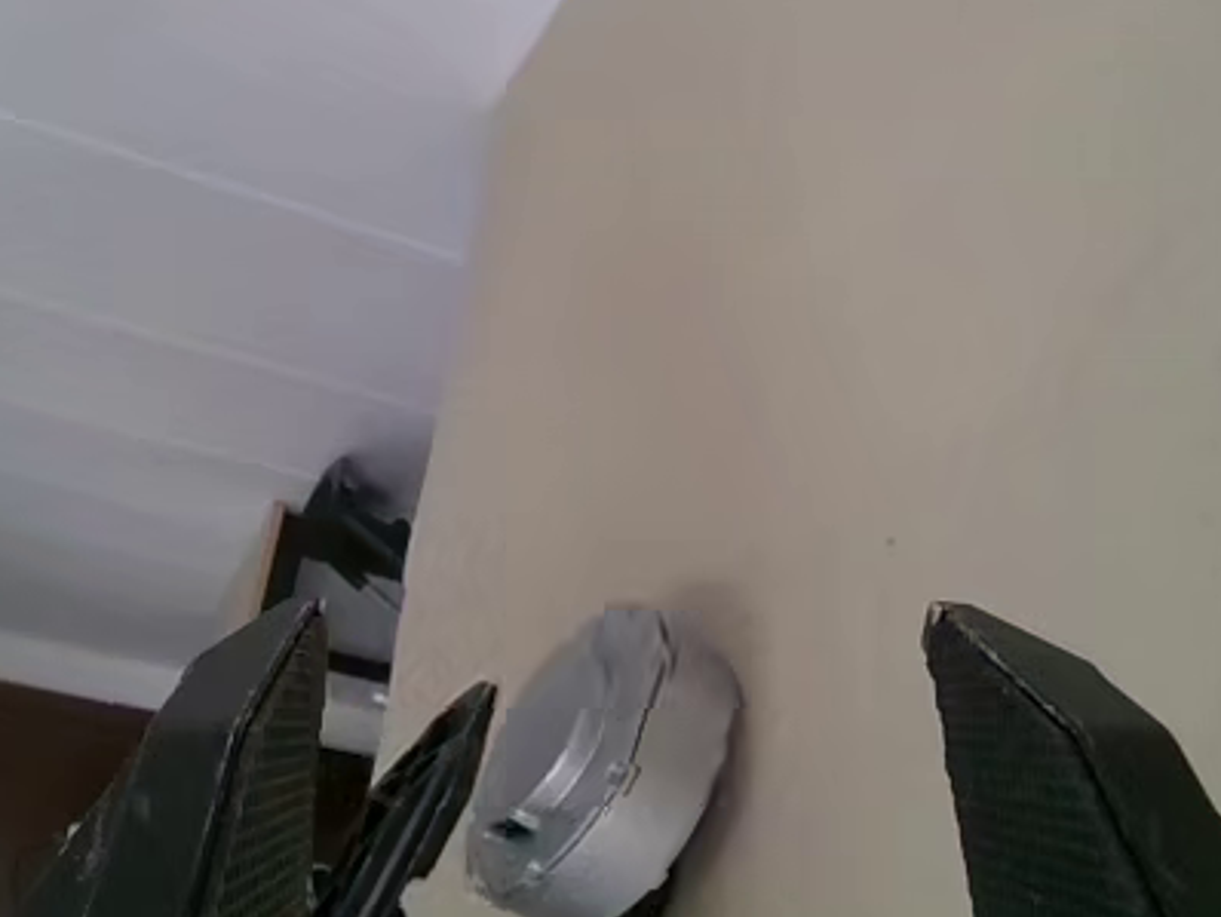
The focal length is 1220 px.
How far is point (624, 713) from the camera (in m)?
0.295
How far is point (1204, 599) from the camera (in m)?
0.180
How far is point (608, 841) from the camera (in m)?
0.285
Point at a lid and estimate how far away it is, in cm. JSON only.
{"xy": [562, 740], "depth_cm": 30.6}
